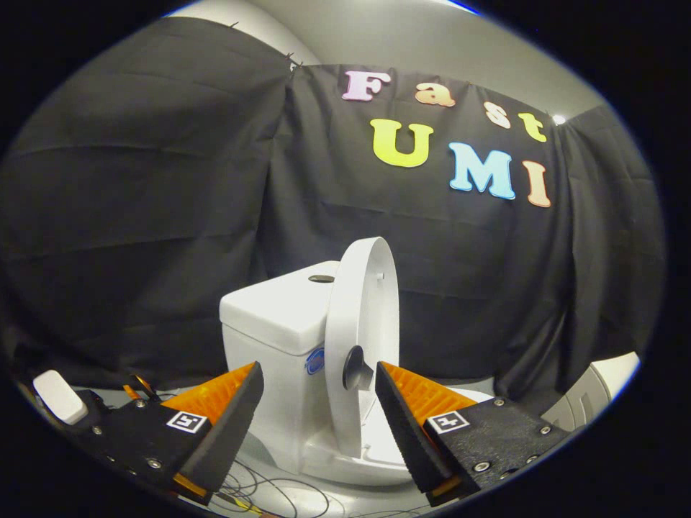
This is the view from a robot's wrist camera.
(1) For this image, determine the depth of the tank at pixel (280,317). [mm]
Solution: 237
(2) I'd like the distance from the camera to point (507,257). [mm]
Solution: 1001
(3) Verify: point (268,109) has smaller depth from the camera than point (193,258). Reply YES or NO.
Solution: NO.
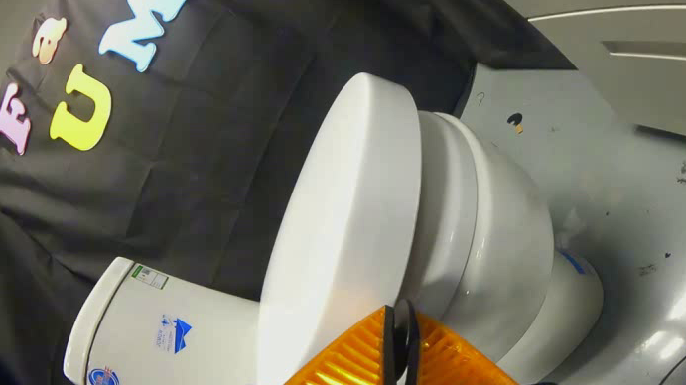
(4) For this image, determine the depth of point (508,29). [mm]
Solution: 780
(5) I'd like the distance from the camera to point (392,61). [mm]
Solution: 1062
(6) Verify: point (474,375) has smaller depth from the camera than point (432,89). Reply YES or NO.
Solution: YES.
